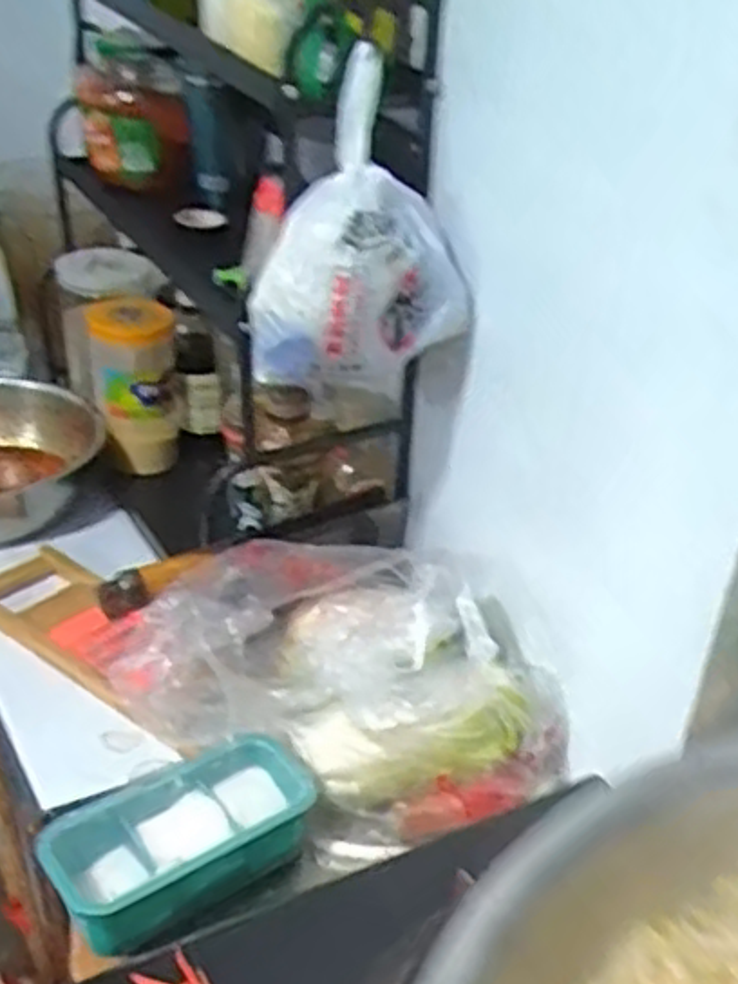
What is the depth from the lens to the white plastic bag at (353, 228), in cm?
79.4
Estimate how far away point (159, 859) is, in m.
0.767
